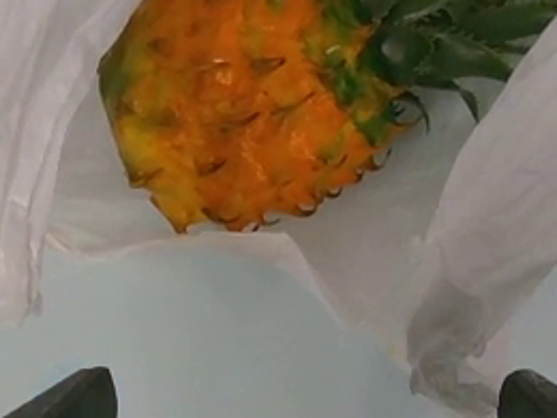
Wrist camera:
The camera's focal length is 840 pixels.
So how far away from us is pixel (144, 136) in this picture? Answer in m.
0.288m
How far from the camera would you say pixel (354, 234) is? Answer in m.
0.362m
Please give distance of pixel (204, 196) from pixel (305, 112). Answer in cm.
4.5cm
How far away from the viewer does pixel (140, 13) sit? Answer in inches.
11.6in
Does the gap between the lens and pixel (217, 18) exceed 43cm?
no
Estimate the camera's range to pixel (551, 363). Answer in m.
0.342m
